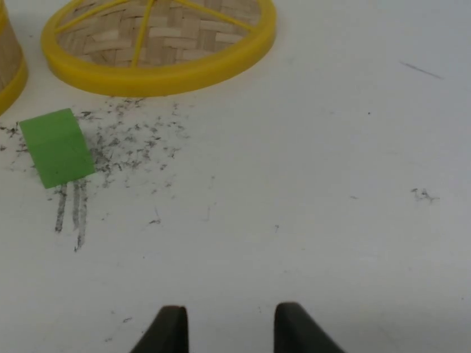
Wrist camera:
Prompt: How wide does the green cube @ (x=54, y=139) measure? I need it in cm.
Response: Just about 3.5 centimetres.

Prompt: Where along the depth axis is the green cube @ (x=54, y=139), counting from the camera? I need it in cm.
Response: About 32.8 centimetres from the camera.

